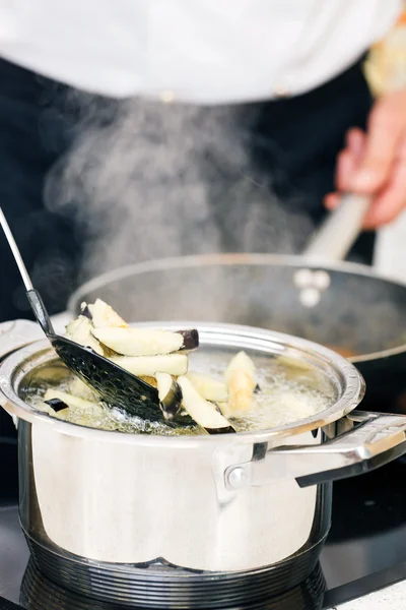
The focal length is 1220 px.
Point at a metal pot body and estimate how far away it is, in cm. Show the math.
Location: (156, 504)
Endpoints: (22, 483), (324, 532)
Apparent size = √((324 - 22)² + (532 - 483)²) = 306 px
True size ≈ 16.9 cm
Depth = focal length × true size / apparent size = 1220 × 16.9 / 306 = 67.4 cm
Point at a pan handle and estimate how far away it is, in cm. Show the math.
Location: (339, 230)
Endpoints: (316, 259), (365, 196)
Apparent size = √((365 - 316)² + (259 - 196)²) = 80 px
True size ≈ 8.1 cm
Depth = focal length × true size / apparent size = 1220 × 8.1 / 80 = 123.5 cm
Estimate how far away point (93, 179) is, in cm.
132.9
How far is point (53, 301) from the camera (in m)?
1.334
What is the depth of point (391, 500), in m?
0.828
